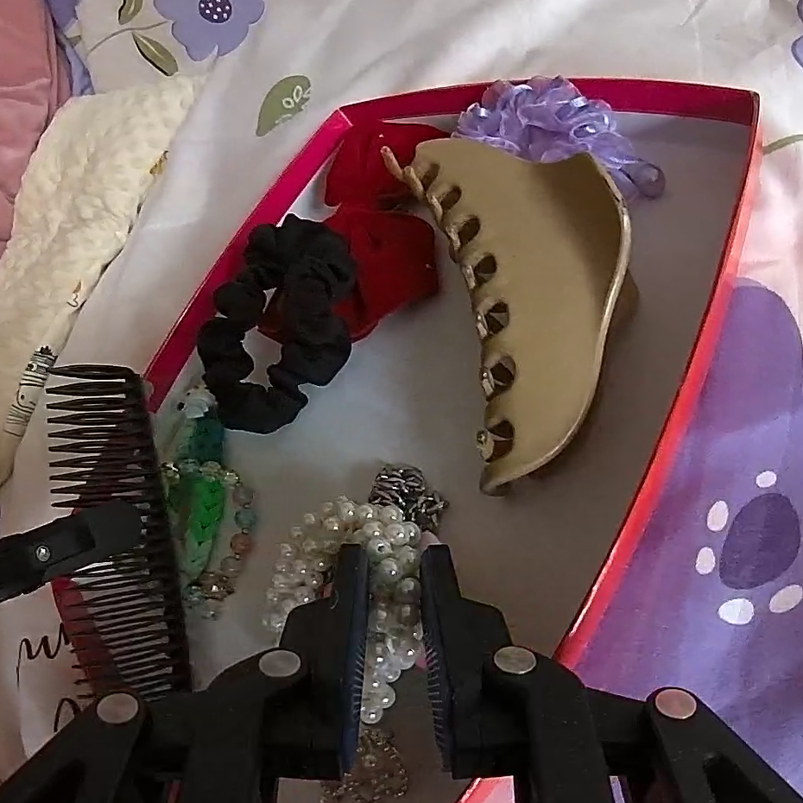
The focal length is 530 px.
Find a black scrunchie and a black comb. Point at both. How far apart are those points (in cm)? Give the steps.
Black scrunchie: at (300, 260), depth: about 18.7 cm
Black comb: at (123, 607), depth: about 17.6 cm
Offset in the image plane: about 14.7 cm
Depth offset = 18.7 - 17.6 = 1.1 cm
Straight-line distance = sqrt(offset in the image plane^2 + depth offset^2) = sqrt(14.7^2 + 1.1^2) = 14.7 cm
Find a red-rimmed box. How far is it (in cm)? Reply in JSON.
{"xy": [704, 131], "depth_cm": 14.6}
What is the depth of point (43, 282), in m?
0.39
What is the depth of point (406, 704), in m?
0.12
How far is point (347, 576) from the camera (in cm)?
10.6
